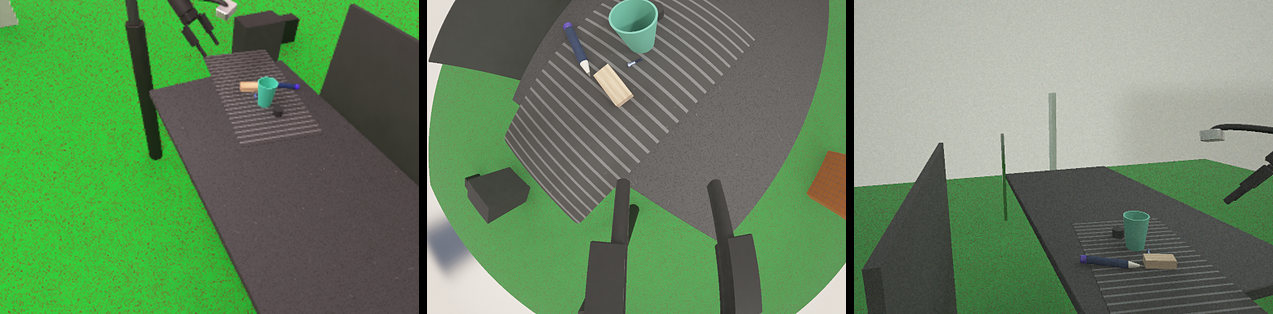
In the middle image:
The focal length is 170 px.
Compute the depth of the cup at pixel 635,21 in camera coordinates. Approximately 217 mm.
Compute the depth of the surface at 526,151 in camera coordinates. Approximately 327 mm.
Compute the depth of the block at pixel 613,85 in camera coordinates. Approximately 258 mm.
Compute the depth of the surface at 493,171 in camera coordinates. Approximately 1497 mm.
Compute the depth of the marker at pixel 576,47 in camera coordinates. Approximately 256 mm.
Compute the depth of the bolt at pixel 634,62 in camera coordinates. Approximately 258 mm.
